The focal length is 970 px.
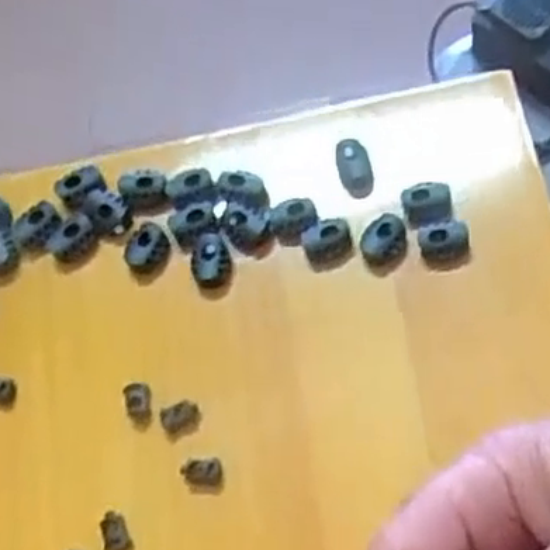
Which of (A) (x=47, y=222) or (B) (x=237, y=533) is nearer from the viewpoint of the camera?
(B) (x=237, y=533)

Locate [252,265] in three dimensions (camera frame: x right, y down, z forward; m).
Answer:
(-0.009, -0.004, 0.424)

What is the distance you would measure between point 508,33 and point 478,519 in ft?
1.37

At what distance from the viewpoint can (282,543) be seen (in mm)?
399

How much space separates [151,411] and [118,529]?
47 millimetres

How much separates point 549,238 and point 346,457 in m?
0.13

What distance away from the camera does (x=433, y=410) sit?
1.340 ft

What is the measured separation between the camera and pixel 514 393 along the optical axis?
40.4cm

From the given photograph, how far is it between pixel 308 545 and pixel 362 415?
0.185ft

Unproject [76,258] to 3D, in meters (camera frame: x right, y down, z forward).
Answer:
(-0.086, -0.008, 0.440)

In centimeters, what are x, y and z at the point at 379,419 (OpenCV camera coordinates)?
(4.4, 6.1, 41.0)

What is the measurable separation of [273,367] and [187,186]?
0.09m

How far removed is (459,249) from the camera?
40.6 centimetres

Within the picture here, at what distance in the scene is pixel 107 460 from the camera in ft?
1.33

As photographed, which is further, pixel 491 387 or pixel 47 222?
pixel 47 222

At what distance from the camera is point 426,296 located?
1.342 ft

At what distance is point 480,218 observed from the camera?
0.40 meters

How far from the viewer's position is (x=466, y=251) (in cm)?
40.5

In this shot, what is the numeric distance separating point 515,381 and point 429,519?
14.1cm

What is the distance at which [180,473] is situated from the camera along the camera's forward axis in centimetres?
39.5
